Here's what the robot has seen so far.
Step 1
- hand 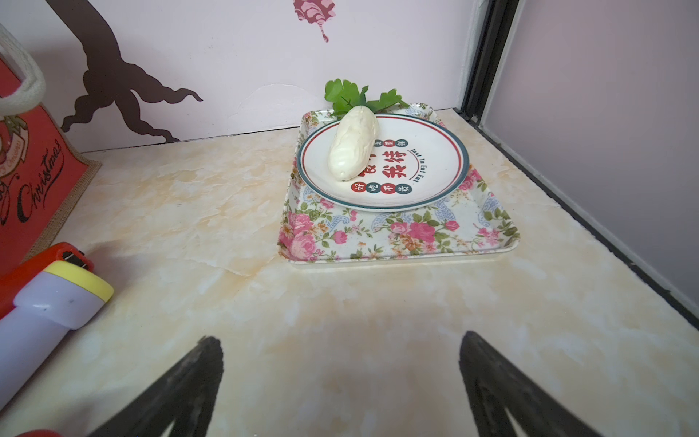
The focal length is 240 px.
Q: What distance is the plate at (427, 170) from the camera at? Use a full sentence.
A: The depth of the plate at (427, 170) is 29.4 cm.
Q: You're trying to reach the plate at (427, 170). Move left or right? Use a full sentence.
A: Measured against the claw, the plate at (427, 170) lies right.
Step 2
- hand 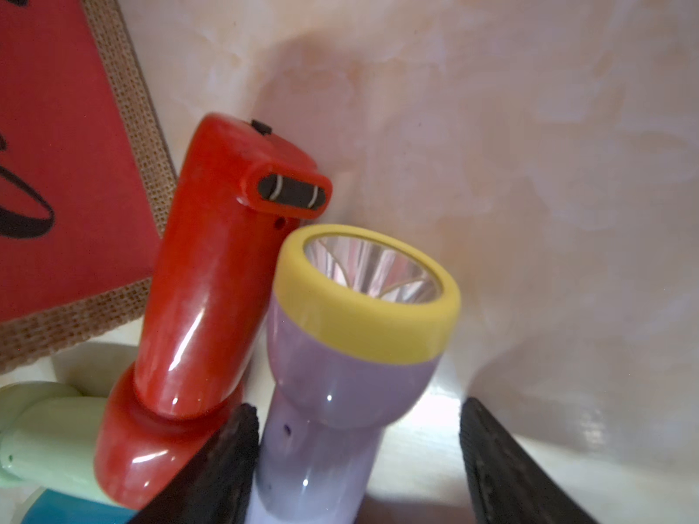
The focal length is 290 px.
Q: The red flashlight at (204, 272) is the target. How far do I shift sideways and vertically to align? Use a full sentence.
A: The horizontal and vertical correction to target the red flashlight at (204, 272) is 4.3 cm left and 4.7 cm up.
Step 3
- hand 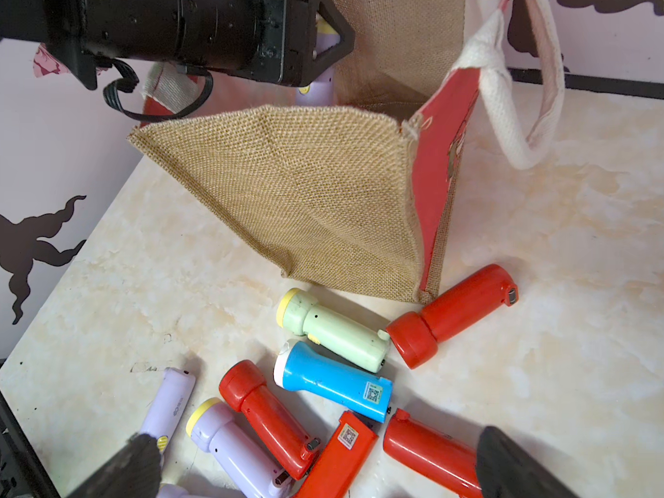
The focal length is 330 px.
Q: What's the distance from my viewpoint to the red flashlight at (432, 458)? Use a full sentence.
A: The red flashlight at (432, 458) is at a depth of 26.8 cm.
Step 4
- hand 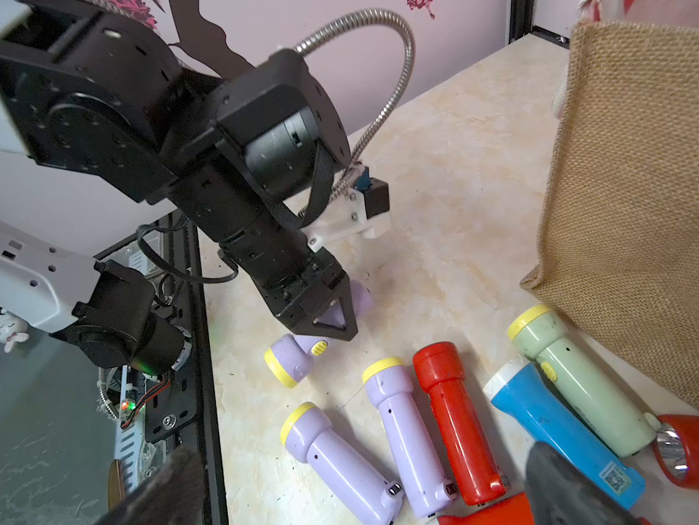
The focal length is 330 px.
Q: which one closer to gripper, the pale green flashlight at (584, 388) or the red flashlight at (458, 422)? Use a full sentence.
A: Of the pale green flashlight at (584, 388) and the red flashlight at (458, 422), the one closer to the gripper's fingertips is the red flashlight.
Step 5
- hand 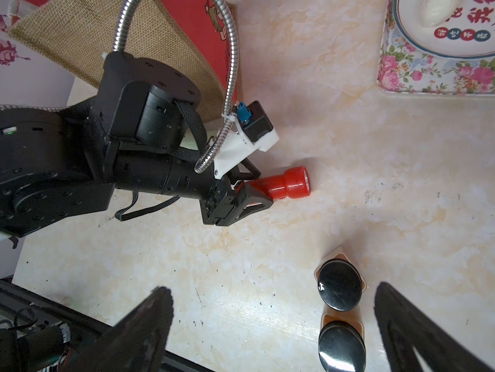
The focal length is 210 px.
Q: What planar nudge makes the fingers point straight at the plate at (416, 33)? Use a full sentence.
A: The planar move that aligns the end effector with the plate at (416, 33) is 22.1 cm right and 13.2 cm up.
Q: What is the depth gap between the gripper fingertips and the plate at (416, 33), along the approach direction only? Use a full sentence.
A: Looking down the gripper's axis, the fingertips are behind the plate at (416, 33) by 32.3 cm.
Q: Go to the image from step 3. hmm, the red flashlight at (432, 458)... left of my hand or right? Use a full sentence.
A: To reach the red flashlight at (432, 458), the hand has to go right.
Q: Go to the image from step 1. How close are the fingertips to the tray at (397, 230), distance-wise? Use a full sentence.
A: From the end effector fingertips to the tray at (397, 230) it is 16.3 cm.
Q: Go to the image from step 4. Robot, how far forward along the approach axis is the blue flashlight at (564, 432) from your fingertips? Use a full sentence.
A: In the gripper's forward direction, the gap from the tips to the blue flashlight at (564, 432) measures 11.9 cm.
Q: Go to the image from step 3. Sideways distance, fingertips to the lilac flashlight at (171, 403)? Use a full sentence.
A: For the fingers to line up with the lilac flashlight at (171, 403), the hand should shift 17.3 cm left.
